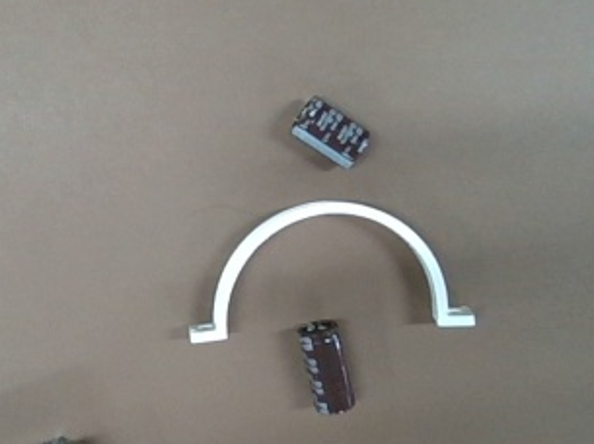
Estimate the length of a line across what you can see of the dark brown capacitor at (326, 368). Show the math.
Actual size ≈ 6.8 cm
Endpoints: (315, 321), (337, 414)
Apparent size = √((337 − 315)² + (414 − 321)²) = 96 px
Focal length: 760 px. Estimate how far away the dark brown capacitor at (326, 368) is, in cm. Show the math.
Depth = focal length × actual size / apparent size = 760 × 6.8 / 96 = 53.8 cm
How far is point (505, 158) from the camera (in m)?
0.53
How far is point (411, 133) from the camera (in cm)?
52.5
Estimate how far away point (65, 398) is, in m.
0.56
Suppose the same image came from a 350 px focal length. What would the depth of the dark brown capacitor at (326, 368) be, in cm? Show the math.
Depth = focal length × actual size / apparent size = 350 × 6.8 / 96 = 24.8 cm
